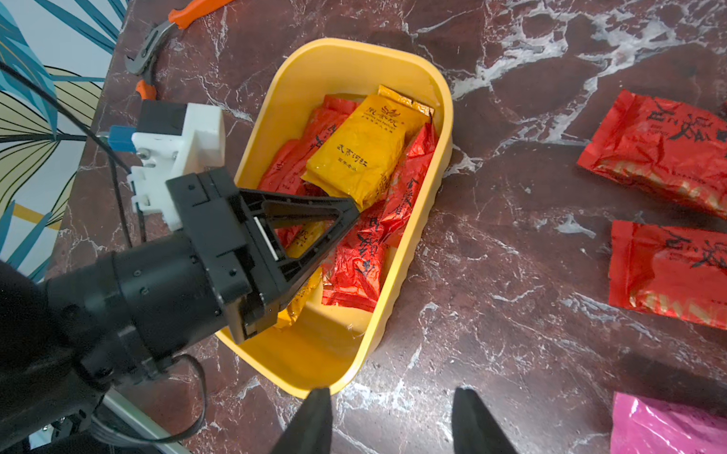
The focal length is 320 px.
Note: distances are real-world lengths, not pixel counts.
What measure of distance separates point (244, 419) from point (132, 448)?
14.9 centimetres

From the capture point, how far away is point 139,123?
20.6 centimetres

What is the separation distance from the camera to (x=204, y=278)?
167mm

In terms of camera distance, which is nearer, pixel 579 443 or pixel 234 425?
pixel 579 443

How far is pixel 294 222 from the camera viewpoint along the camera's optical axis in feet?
0.755

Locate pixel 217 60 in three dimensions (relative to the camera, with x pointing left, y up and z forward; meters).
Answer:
(0.180, 0.195, 0.417)

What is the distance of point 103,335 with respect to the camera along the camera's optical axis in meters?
0.150

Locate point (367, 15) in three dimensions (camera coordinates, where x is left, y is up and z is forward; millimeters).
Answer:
(-6, 202, 328)

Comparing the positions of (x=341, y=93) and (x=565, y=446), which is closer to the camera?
(x=565, y=446)

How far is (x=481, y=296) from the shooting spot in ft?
0.823

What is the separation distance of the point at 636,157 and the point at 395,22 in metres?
0.237

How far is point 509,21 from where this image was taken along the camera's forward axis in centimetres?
26.5

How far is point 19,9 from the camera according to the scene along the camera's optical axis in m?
0.476

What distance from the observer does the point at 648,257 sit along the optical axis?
0.191m

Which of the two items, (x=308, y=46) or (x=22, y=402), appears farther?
(x=308, y=46)

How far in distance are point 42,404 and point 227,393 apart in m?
0.226

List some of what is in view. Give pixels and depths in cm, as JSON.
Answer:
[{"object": "yellow tea bag", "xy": [361, 153], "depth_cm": 25.1}, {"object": "yellow-orange storage box", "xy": [316, 366], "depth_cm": 26.6}]

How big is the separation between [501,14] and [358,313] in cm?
27.4
